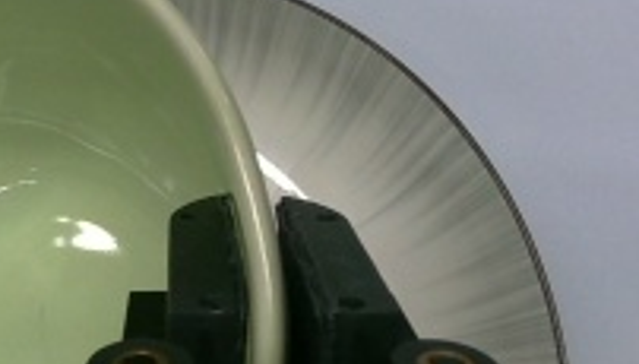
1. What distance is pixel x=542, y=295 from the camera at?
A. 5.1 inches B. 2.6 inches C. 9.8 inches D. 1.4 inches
A
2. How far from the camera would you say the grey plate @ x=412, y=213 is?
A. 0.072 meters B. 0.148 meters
B
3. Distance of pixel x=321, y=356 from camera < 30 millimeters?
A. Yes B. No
B
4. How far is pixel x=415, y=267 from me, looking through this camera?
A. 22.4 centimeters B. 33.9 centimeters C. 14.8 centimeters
C
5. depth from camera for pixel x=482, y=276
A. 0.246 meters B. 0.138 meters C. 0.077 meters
B
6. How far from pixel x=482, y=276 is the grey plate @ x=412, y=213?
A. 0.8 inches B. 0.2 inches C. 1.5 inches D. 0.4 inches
A
